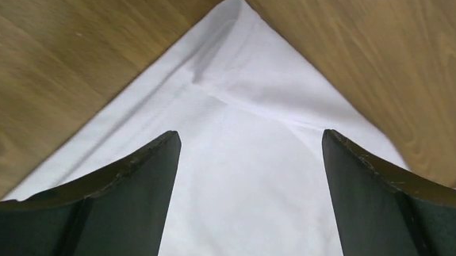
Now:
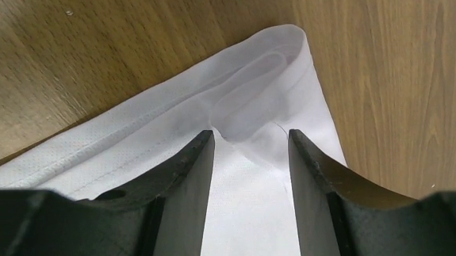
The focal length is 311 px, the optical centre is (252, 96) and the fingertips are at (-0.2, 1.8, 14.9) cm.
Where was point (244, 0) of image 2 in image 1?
out of view
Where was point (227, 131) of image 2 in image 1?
[202, 85]
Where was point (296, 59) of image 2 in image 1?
[238, 21]
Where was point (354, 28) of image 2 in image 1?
out of view
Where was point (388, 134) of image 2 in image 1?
[388, 64]
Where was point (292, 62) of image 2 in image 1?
[235, 23]
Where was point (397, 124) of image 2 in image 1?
[395, 53]
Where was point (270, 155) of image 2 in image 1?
[251, 99]
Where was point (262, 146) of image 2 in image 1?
[240, 93]
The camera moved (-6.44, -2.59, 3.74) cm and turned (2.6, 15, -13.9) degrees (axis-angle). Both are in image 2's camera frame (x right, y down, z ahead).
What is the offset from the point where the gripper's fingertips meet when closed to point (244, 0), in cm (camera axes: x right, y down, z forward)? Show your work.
Same point in image 1: out of view, so can't triangulate
Depth by eye: about 13.9 cm
Right of the camera = (x - centre x) * depth / focal length = (244 - 252) * 13.9 / 311 = -0.4 cm
Down from the camera = (y - centre y) * depth / focal length = (0 - 96) * 13.9 / 311 = -4.3 cm
Offset = (right, down, depth) - fingertips = (-0.4, -4.3, 13.9) - (-0.2, 1.8, 14.9) = (-0.2, -6.1, -1.0) cm
Between the fingers? no
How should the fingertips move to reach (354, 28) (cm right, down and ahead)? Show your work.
Same point in image 1: out of view, so can't triangulate
Depth by eye: about 18.1 cm
Right of the camera = (x - centre x) * depth / focal length = (354 - 252) * 18.1 / 311 = 5.9 cm
Down from the camera = (y - centre y) * depth / focal length = (28 - 96) * 18.1 / 311 = -4.0 cm
Offset = (right, down, depth) - fingertips = (5.9, -4.0, 18.1) - (-0.2, 1.8, 14.9) = (6.1, -5.8, 3.2) cm
Between the fingers? no
